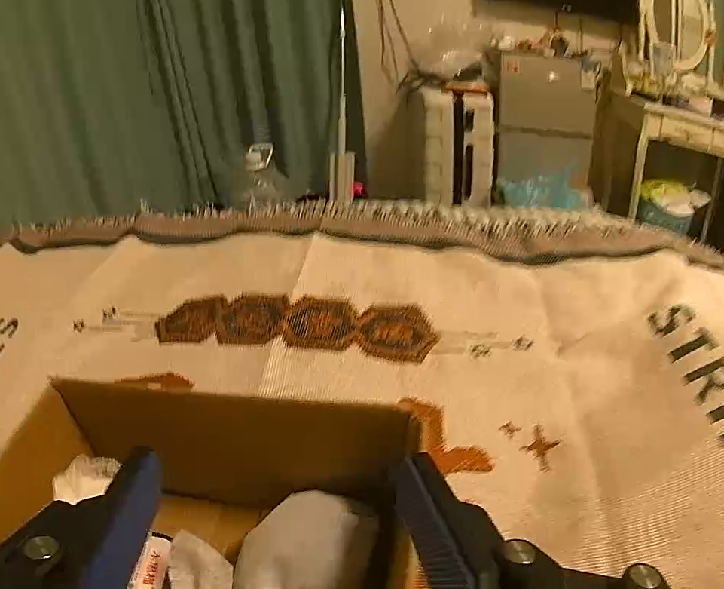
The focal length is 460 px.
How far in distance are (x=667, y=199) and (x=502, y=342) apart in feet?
5.715

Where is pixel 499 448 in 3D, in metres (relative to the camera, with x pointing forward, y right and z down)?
(0.307, 0.101, 0.105)

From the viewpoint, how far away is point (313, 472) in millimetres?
242

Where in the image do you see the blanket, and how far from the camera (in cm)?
[621,434], 27.9 cm

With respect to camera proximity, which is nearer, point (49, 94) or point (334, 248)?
point (334, 248)

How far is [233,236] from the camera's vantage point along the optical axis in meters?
0.528

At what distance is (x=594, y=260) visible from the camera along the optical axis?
47.1 centimetres

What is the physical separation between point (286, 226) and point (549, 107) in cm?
140.7

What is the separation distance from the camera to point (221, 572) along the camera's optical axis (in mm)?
173

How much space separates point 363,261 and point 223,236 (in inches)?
6.96

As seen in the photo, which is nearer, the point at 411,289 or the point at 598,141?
the point at 411,289

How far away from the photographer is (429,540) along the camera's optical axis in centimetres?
9.2

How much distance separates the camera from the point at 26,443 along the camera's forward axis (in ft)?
0.655

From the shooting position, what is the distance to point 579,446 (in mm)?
289

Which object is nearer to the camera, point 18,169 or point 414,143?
point 18,169

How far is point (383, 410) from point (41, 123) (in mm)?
1466

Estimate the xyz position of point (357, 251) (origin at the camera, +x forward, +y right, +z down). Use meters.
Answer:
(0.495, -0.004, -0.046)

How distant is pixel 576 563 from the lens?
0.222 metres
